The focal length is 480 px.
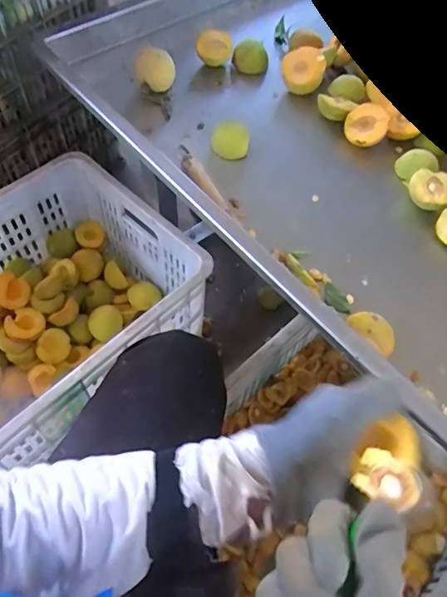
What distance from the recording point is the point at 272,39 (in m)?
0.841

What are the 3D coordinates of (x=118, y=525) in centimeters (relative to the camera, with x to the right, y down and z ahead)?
(-6.5, 14.0, 29.6)

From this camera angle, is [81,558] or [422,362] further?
[422,362]

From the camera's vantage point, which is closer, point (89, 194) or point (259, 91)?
point (259, 91)

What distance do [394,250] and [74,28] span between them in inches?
23.75

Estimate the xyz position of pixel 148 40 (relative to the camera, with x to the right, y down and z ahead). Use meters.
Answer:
(-0.132, -0.454, 0.844)

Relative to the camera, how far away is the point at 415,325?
55.1 centimetres

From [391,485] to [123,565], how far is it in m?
0.171

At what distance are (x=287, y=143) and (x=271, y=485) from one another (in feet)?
1.726

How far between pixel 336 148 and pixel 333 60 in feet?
0.556

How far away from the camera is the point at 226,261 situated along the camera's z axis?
1045 mm

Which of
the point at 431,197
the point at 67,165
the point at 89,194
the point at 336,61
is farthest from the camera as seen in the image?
the point at 89,194

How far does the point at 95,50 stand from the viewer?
795mm

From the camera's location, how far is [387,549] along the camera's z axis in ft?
0.873

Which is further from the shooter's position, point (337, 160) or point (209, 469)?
point (337, 160)

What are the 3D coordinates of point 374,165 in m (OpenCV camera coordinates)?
(0.213, -0.189, 0.679)

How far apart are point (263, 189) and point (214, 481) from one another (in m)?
0.442

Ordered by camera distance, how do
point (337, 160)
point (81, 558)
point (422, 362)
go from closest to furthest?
point (81, 558)
point (422, 362)
point (337, 160)

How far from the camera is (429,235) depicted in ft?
2.033

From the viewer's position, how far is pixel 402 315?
0.558 metres

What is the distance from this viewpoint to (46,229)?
0.912 m

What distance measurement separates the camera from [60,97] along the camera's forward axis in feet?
3.054

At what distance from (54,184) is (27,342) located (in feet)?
0.937
